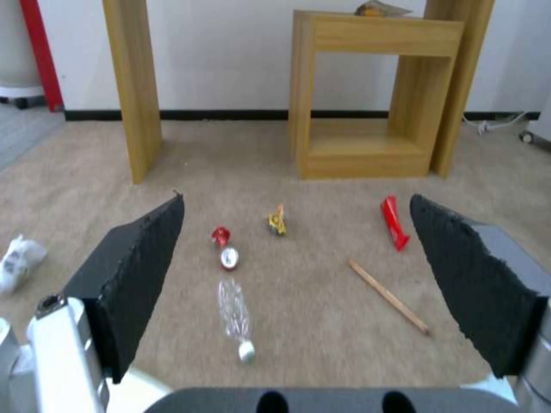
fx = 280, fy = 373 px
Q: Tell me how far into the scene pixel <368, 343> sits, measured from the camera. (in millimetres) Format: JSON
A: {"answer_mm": 623}
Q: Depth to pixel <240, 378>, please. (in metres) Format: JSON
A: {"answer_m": 0.557}
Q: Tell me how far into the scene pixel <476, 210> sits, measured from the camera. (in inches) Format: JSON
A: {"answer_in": 41.4}
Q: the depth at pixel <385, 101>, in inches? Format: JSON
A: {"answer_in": 69.2}
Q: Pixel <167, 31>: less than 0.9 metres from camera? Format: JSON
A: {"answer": false}
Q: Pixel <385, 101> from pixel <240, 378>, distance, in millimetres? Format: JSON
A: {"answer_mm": 1614}
